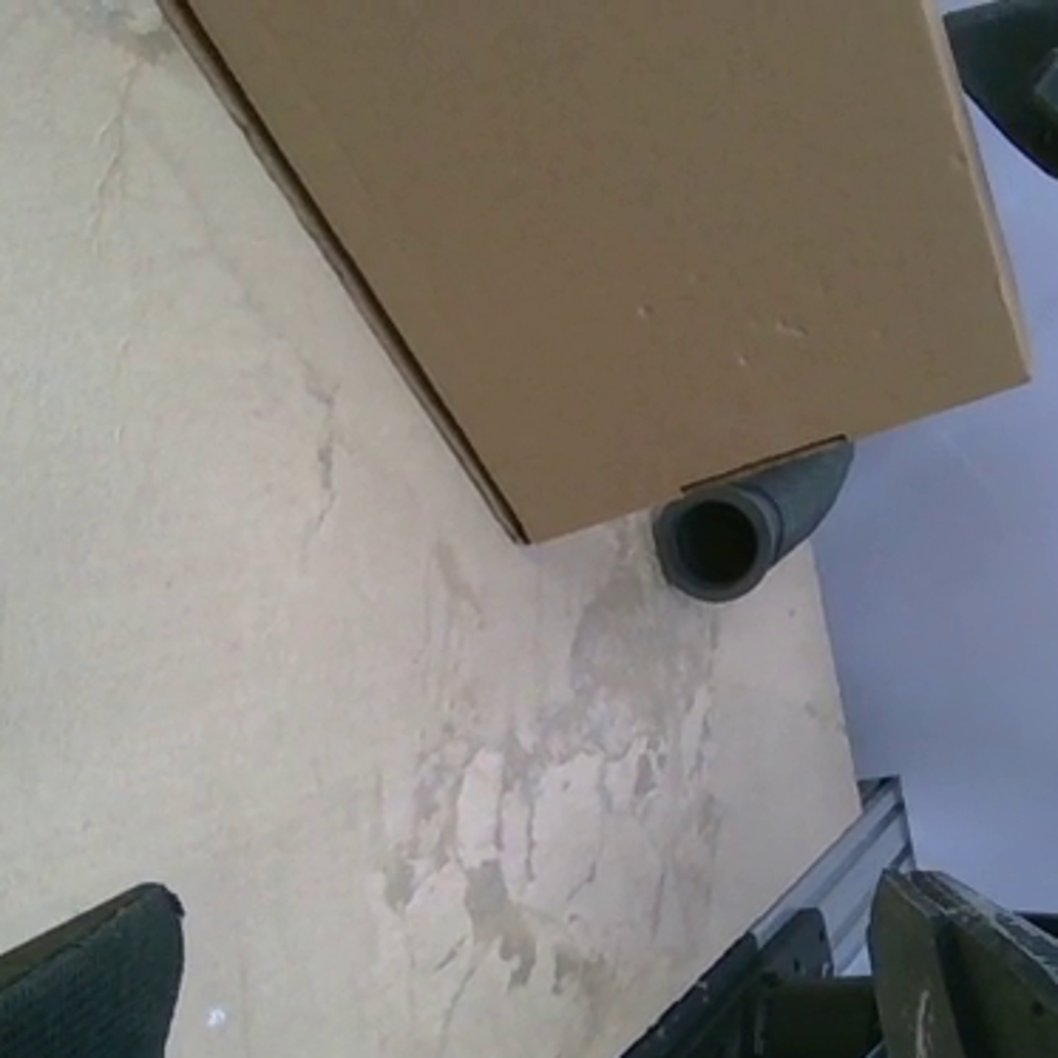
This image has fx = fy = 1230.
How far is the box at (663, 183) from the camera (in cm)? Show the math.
True size ≈ 19.5 cm
Opposite edges: (343, 273), (963, 99)
Size in the image = √((963 − 343)² + (273 − 99)²) = 644 px
Distance = focal length × true size / size in the image = 1230 × 19.5 / 644 = 37.2 cm
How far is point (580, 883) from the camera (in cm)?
46.8
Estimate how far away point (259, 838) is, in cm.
32.8
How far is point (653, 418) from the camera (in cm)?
41.4
